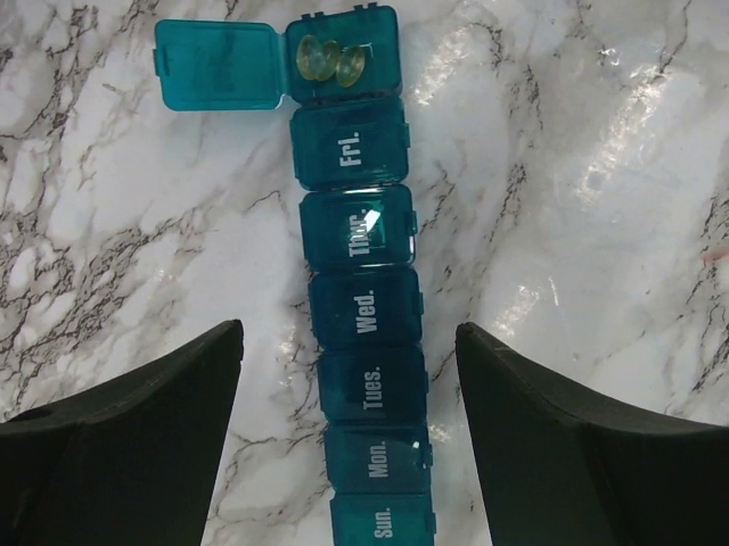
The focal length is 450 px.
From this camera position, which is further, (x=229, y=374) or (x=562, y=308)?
(x=562, y=308)

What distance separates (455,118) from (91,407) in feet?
0.486

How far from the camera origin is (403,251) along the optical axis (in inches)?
6.11

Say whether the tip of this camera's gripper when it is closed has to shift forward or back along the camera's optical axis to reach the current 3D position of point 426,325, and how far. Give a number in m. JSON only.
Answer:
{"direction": "forward", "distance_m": 0.032}

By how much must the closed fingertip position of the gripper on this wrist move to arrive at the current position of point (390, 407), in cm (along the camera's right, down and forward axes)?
(1.5, 2.9, 1.4)

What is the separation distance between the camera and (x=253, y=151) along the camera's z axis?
0.179 meters

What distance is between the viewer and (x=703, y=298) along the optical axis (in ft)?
0.554

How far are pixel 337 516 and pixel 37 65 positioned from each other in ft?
0.723

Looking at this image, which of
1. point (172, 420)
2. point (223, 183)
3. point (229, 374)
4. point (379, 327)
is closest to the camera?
point (172, 420)

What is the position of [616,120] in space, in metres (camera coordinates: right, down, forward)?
(0.092, -0.059, 0.163)

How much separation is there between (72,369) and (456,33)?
21.7cm

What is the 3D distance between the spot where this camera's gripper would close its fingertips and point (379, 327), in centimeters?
1.5

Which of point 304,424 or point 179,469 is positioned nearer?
point 179,469

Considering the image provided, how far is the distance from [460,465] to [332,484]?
5.6 centimetres

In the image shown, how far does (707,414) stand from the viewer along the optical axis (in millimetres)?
175

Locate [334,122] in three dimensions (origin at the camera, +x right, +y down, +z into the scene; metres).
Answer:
(-0.011, -0.053, 0.150)

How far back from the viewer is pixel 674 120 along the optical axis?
0.528ft

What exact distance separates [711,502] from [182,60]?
6.47 inches

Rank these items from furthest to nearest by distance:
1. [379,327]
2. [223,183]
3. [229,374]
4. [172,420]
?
[223,183]
[379,327]
[229,374]
[172,420]

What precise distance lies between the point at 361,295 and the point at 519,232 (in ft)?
0.220

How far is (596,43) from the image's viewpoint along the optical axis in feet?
0.525

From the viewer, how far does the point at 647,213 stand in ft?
0.547

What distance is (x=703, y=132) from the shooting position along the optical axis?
0.161m

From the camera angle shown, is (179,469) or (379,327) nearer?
(179,469)

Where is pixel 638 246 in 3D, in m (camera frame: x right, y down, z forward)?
(0.103, -0.012, 0.169)

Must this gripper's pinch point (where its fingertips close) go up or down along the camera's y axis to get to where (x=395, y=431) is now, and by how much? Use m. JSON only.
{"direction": "down", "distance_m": 0.038}

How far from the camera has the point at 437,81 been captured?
168 millimetres
